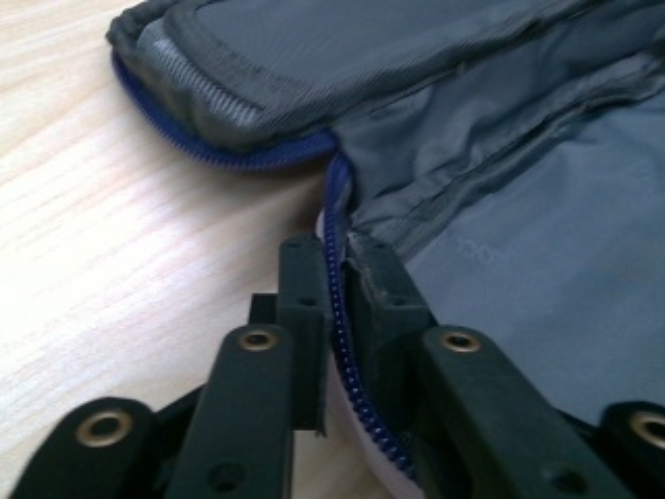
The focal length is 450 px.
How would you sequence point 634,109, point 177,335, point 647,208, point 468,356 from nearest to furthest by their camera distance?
point 468,356 < point 177,335 < point 647,208 < point 634,109

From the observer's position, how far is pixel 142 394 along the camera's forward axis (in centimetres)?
10.9

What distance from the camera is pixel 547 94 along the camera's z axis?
15.7cm

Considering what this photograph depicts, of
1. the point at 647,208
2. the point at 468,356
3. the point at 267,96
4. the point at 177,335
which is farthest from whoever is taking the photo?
the point at 647,208

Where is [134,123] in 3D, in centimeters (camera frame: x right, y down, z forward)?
(-6.5, -4.1, 14.3)

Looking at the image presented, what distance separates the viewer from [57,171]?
0.13 m

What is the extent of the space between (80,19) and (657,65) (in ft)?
0.72

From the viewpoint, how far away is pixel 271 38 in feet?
0.38

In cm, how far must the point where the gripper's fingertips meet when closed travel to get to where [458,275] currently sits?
3.1

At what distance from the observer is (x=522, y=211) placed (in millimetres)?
132

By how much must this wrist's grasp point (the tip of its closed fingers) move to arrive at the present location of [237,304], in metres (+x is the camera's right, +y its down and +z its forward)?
(-0.026, 0.008, 0.010)

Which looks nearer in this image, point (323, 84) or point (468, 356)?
point (468, 356)

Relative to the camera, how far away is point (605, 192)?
0.14m

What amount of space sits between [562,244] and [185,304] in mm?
103

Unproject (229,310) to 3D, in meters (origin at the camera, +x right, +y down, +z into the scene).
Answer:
(-0.028, 0.017, 0.122)

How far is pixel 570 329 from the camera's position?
0.360 feet

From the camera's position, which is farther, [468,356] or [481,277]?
[481,277]

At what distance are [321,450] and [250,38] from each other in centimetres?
10.3

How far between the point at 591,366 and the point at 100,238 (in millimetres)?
129

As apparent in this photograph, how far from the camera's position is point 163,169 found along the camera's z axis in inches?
5.41

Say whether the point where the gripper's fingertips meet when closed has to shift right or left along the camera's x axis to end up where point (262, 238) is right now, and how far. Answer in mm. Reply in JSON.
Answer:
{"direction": "left", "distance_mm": 21}

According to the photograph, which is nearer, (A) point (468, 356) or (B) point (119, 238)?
(A) point (468, 356)

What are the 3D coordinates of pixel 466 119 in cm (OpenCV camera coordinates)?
(3.6, -3.6, 12.7)

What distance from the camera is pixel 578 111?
16.4 centimetres

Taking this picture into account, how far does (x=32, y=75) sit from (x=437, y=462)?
166 millimetres

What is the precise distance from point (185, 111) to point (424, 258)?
69 mm

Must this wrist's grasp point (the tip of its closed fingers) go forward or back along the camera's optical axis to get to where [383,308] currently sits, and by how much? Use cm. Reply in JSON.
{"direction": "back", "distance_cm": 3.8}
